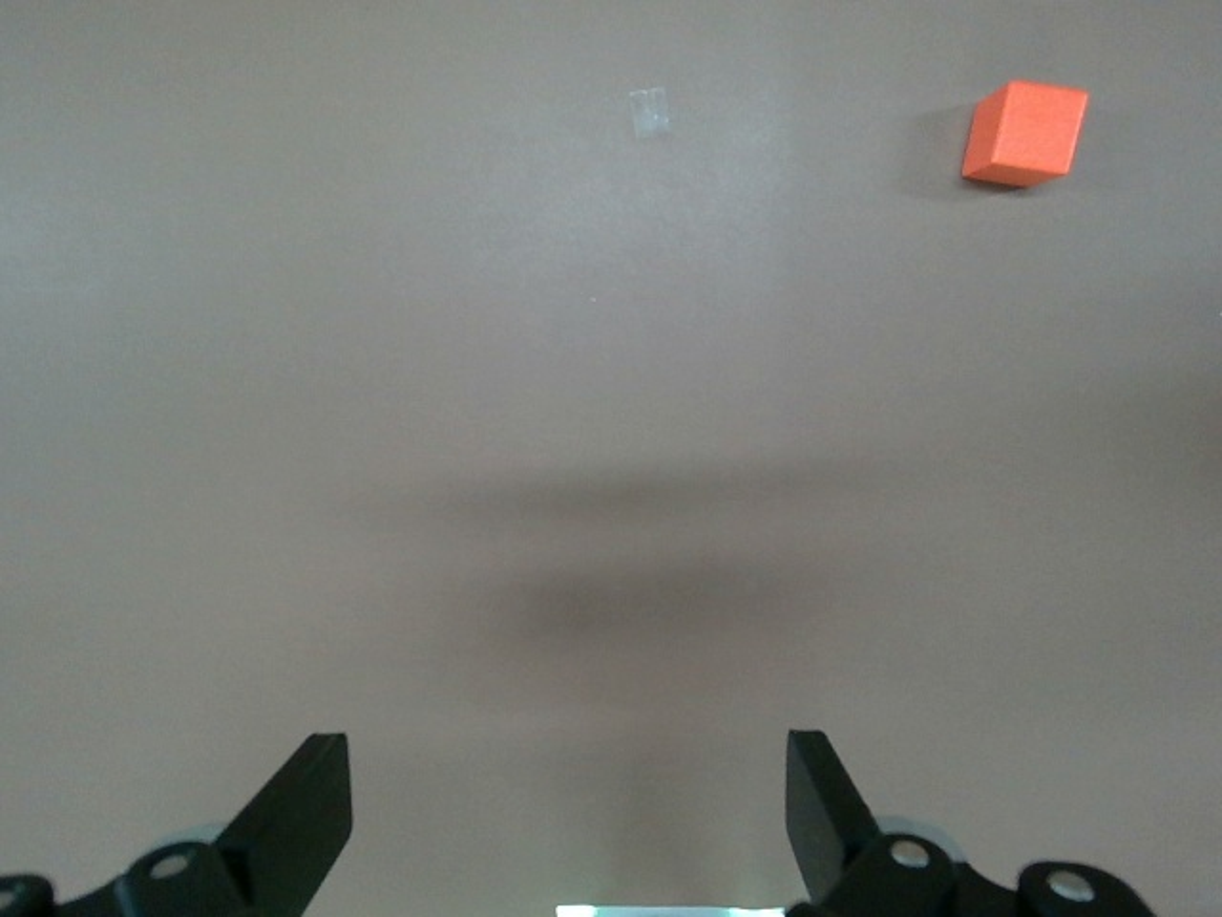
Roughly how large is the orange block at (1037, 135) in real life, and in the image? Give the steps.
Physical span ≈ 6.2 cm
Opposite edges: (973, 125), (1075, 142)
Span in the image = sqrt((1075 - 973)^2 + (142 - 125)^2) = 103 px
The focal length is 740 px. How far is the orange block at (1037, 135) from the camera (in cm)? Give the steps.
Depth = focal length * physical span / span in the image = 740 * 6.2 / 103 = 44.5 cm
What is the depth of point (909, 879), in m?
0.099
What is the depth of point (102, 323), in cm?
54.9
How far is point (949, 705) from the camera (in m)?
0.588
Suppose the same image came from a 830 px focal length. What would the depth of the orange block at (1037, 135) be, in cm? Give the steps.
Depth = focal length * physical span / span in the image = 830 * 6.2 / 103 = 50.0 cm
